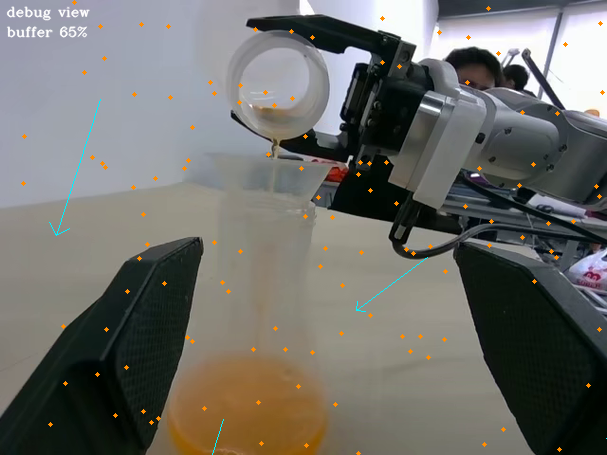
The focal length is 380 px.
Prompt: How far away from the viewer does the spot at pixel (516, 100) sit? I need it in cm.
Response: ~25.1 centimetres

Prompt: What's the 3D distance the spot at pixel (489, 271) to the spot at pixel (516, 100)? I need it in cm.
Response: ~21.9 centimetres

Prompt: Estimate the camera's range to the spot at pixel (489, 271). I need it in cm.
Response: ~8.5 centimetres

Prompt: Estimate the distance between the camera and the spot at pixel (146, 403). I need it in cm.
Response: ~6.7 centimetres

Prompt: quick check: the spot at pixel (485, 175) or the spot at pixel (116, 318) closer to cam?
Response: The spot at pixel (116, 318)

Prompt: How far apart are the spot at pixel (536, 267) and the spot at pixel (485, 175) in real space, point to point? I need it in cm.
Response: ~19.9 centimetres

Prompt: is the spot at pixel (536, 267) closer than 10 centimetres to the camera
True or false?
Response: True

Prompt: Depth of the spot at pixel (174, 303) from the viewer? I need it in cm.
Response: ~8.0 centimetres

